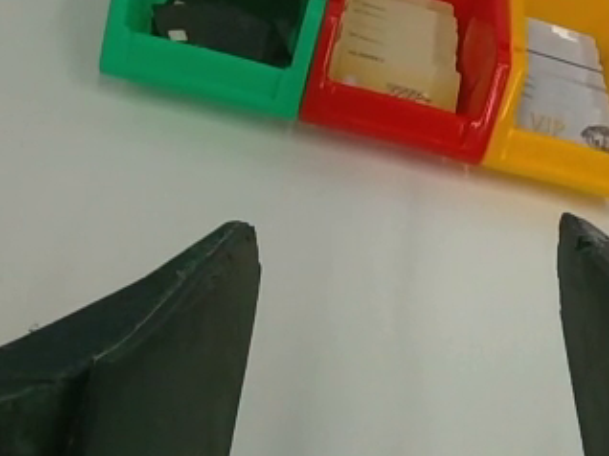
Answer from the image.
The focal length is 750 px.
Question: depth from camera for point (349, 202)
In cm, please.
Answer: 46.8

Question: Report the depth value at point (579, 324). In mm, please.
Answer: 126

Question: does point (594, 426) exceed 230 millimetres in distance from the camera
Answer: No

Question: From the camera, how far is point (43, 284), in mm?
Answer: 406

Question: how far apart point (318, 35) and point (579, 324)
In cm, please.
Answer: 34.5

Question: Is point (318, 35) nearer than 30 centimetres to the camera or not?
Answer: No

